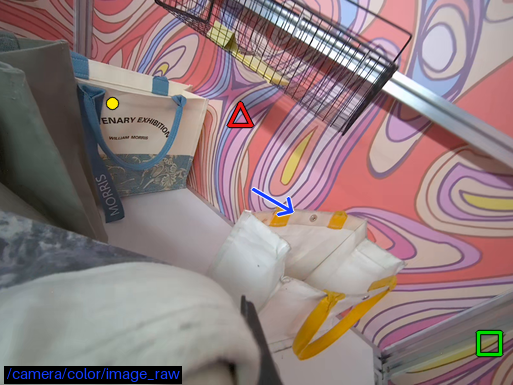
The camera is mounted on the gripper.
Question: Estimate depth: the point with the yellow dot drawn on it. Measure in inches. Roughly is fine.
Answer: Somewhere near 14 inches.

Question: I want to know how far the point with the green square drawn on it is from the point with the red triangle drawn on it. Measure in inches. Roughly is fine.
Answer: The distance is about 26 inches.

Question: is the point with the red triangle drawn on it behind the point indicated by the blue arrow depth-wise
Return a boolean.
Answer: true

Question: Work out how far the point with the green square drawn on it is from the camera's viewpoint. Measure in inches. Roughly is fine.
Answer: Maybe 18 inches.

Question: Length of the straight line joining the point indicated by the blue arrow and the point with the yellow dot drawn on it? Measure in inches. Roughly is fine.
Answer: Approximately 14 inches.

